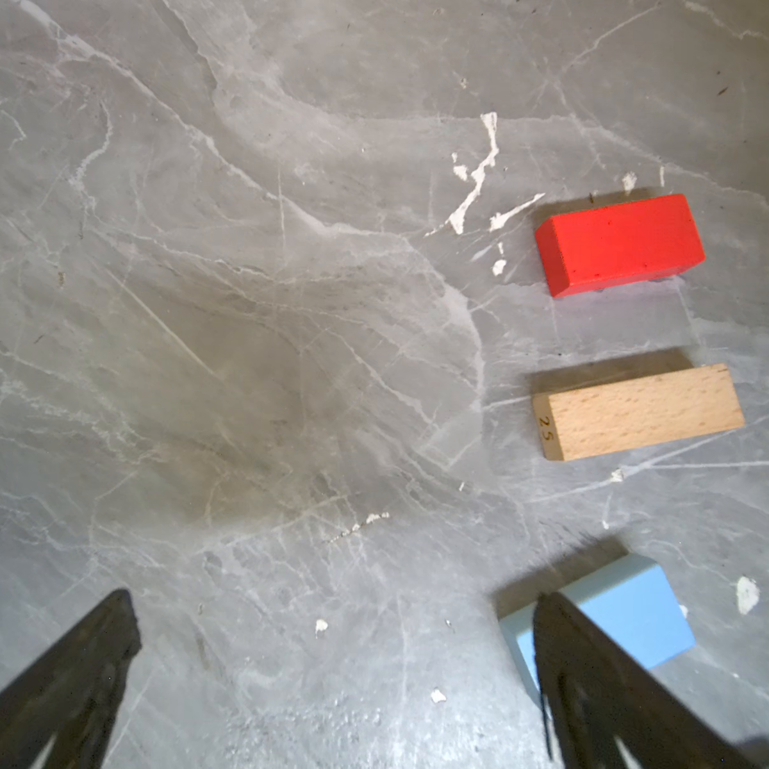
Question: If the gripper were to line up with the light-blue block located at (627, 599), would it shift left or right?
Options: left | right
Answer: right

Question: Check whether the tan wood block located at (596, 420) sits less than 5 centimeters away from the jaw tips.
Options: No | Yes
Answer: No

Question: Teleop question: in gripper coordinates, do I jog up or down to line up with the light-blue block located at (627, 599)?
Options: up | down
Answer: down

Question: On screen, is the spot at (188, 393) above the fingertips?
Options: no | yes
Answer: yes

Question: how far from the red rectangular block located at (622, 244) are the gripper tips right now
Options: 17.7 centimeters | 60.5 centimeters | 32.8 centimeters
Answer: 17.7 centimeters

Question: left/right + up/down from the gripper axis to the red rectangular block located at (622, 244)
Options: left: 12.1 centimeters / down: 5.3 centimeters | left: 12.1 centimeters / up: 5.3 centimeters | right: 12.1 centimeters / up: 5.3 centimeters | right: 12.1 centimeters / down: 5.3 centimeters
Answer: right: 12.1 centimeters / up: 5.3 centimeters

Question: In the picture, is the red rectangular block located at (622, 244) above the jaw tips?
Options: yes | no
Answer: yes

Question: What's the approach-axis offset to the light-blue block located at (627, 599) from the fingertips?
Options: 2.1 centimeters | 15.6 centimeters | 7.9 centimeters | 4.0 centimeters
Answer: 4.0 centimeters

